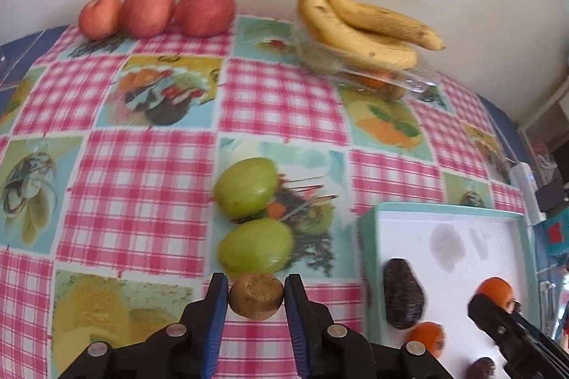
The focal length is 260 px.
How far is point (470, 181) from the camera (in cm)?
24.8
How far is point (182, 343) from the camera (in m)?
0.070
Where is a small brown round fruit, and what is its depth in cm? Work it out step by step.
Location: (256, 294)
Edge pixels: (256, 273), (256, 321)
Size in the image = 321 − 273 = 48 px
Actual size ≈ 2.3 cm
Distance = focal length × actual size ÷ size in the image = 260 × 2.3 ÷ 48 = 12.5 cm
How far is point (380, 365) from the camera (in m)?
0.062
